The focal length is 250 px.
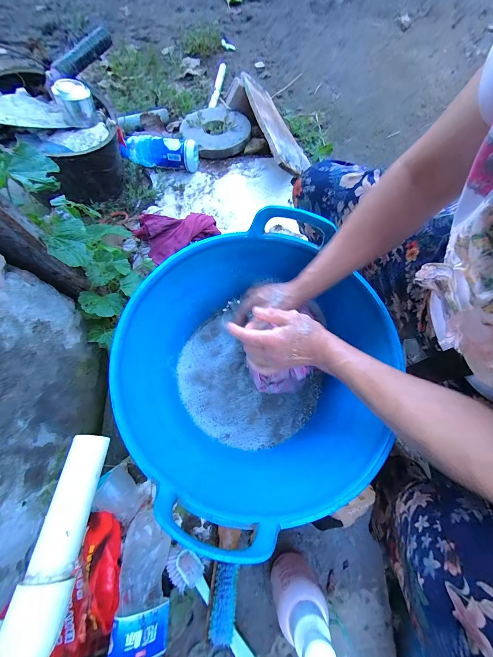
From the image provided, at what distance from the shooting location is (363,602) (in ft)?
1.329

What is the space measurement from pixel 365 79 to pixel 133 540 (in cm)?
154.5

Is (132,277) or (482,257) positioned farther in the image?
(132,277)

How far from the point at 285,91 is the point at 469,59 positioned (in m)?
0.827

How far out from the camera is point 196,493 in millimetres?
300

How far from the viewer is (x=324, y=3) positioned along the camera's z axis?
114.0 cm

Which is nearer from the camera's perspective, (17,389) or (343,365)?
(343,365)

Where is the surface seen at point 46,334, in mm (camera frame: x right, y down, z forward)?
(-299, 8, 369)

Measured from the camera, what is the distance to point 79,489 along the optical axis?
17.2 cm

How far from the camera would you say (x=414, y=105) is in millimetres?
937

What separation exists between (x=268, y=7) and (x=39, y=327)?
1.712 meters

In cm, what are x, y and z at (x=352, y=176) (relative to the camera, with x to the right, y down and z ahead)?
(17.3, -24.7, 39.9)

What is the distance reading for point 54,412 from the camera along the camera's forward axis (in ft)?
1.242

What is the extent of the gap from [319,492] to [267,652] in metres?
0.313

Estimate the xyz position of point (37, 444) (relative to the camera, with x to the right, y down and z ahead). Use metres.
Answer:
(-0.293, 0.163, 0.345)

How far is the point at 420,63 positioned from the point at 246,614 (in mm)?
1799

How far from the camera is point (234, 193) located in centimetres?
67.7

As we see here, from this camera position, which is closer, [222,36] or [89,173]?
[89,173]

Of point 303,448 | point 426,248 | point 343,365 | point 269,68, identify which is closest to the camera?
point 343,365

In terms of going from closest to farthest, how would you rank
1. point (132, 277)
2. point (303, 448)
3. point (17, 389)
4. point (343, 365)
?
point (343, 365) → point (17, 389) → point (303, 448) → point (132, 277)

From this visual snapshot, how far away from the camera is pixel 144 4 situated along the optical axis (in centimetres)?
104.1

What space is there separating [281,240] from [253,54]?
1.139 meters

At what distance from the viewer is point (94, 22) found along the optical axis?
42.93 inches
